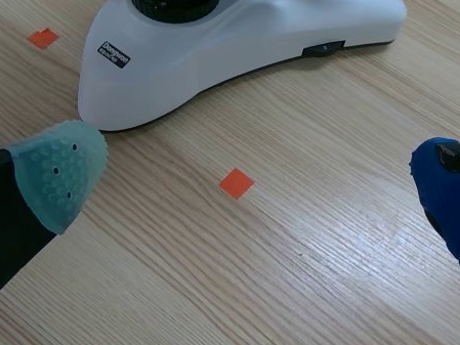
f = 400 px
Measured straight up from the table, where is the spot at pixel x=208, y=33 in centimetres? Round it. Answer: 7
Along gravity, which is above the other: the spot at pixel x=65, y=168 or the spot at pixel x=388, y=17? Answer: spot at pixel x=65, y=168
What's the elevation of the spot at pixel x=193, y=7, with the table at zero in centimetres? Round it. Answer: 8
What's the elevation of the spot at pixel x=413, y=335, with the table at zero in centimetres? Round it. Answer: 0
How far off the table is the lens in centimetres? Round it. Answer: 28
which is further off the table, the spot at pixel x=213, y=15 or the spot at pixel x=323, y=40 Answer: spot at pixel x=213, y=15
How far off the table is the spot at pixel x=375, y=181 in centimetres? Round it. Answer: 0
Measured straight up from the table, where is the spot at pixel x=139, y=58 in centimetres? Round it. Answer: 6
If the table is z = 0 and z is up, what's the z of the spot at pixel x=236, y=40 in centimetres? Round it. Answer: 5
